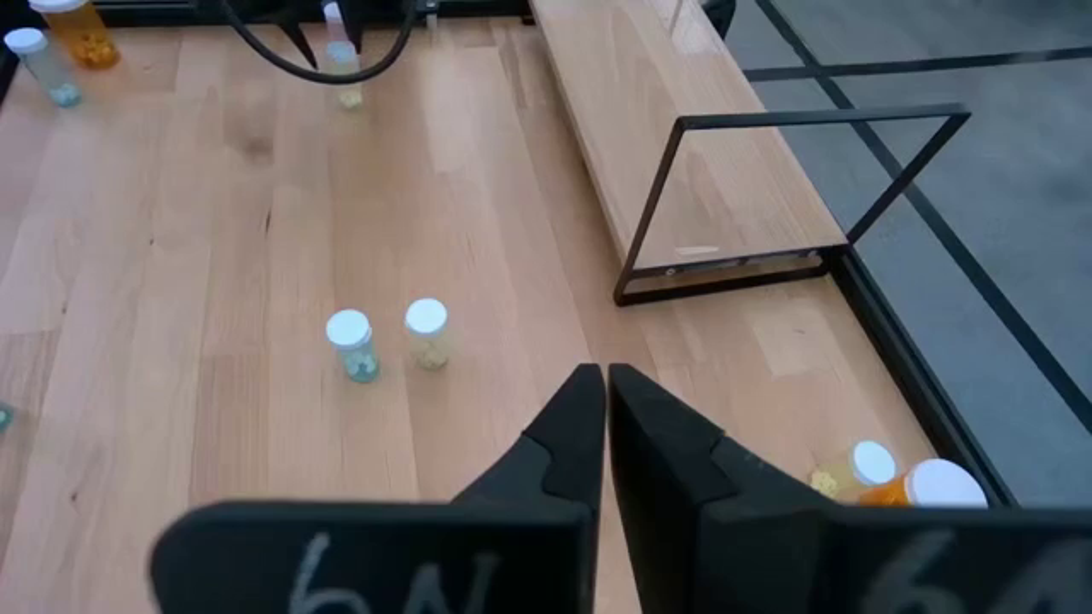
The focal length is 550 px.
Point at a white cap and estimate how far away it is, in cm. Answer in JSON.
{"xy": [347, 324], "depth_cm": 35.3}
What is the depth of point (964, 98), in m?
2.16
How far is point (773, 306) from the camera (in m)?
0.47
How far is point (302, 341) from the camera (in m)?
0.41
